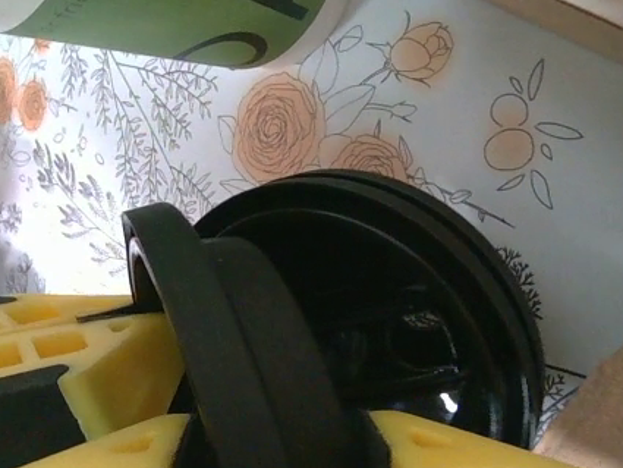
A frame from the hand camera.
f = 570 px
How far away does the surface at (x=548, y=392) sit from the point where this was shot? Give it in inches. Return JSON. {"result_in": 5.8}
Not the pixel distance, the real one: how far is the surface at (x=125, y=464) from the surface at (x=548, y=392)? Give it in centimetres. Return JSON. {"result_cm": 11.2}
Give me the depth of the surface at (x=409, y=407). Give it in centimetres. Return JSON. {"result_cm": 12.2}
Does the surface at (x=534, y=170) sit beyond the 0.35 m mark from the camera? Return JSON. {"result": false}
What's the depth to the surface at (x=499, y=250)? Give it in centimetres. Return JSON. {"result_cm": 15.4}
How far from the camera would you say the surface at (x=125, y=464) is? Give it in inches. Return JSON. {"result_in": 2.8}
